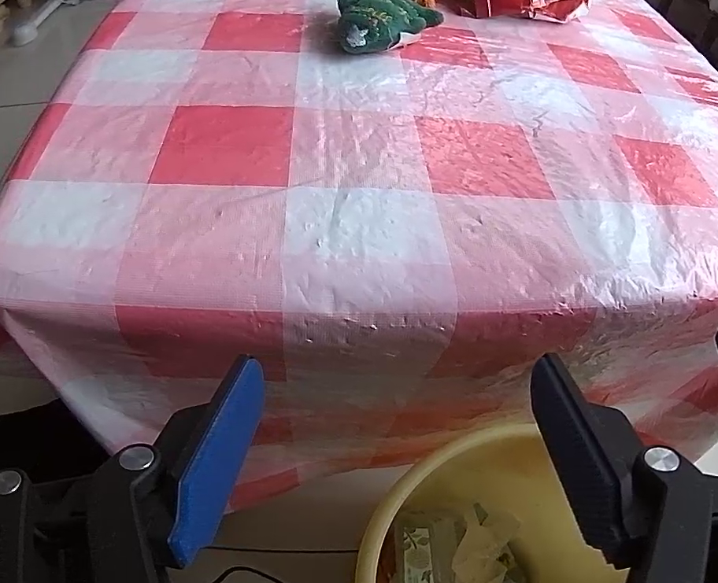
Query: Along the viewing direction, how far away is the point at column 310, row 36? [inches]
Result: 10.1 inches
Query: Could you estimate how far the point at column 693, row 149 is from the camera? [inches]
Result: 9.3 inches
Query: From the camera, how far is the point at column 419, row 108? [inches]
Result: 8.9 inches
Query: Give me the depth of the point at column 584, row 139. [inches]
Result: 8.9 inches
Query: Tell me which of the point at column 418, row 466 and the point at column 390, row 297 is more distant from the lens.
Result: the point at column 418, row 466
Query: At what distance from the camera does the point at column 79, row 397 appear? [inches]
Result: 7.5 inches
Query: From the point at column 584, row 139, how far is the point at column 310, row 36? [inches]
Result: 6.6 inches
